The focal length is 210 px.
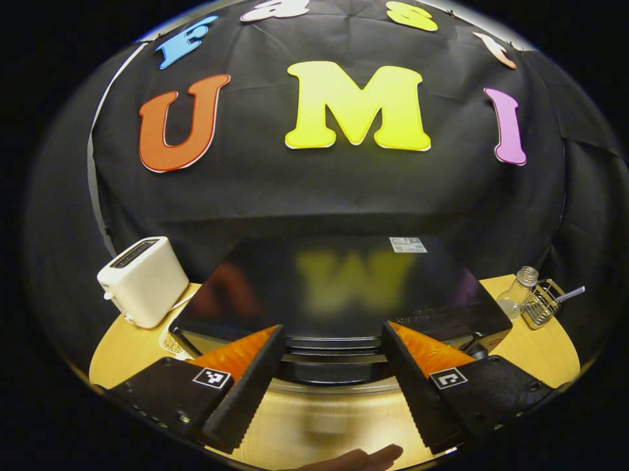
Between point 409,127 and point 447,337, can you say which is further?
point 409,127

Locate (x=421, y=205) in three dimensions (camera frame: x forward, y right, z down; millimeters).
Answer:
(445, 251, -82)

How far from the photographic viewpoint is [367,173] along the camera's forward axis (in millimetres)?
426

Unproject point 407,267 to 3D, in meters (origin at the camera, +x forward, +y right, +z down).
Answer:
(0.210, 0.101, 0.040)

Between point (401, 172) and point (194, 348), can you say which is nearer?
point (194, 348)

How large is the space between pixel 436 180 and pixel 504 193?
251 mm

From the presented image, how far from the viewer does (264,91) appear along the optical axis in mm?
353

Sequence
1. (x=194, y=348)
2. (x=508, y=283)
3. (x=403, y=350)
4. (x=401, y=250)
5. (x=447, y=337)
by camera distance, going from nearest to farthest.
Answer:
(x=403, y=350) → (x=447, y=337) → (x=194, y=348) → (x=401, y=250) → (x=508, y=283)

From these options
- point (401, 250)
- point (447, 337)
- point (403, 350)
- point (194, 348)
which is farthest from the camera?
point (401, 250)

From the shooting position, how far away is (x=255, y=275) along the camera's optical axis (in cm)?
21.7

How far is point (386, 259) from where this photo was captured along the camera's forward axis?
0.230 meters

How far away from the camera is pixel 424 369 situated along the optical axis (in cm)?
6.8

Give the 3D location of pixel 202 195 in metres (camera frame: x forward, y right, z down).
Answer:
(0.447, -0.271, -0.108)

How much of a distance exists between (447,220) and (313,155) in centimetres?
37.3

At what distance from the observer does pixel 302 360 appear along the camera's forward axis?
0.129 m

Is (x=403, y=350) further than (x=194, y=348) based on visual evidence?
No

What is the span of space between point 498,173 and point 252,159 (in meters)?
0.637

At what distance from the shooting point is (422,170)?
0.413 meters

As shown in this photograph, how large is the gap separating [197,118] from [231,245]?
0.374 m

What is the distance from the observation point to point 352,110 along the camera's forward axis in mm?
375

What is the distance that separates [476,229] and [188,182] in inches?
30.25

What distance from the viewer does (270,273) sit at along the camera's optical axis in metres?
0.217

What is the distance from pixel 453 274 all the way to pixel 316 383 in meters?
0.195
